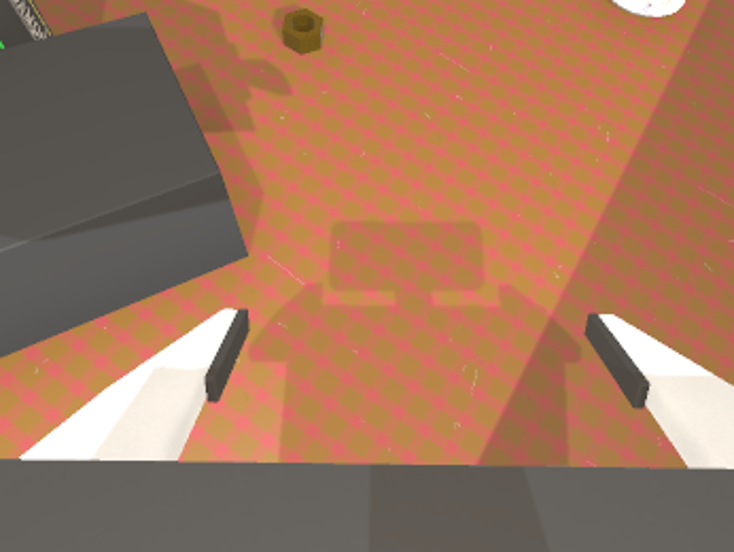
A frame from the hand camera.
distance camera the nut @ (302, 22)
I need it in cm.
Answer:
Around 34.7 centimeters.
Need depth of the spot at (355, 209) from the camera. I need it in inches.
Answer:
11.8 inches or so.
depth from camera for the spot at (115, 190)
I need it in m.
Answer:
0.204 meters.
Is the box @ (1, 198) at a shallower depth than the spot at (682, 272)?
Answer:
yes
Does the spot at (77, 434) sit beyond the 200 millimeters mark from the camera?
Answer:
no
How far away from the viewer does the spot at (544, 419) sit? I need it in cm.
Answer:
Somewhere near 26.0 centimeters.
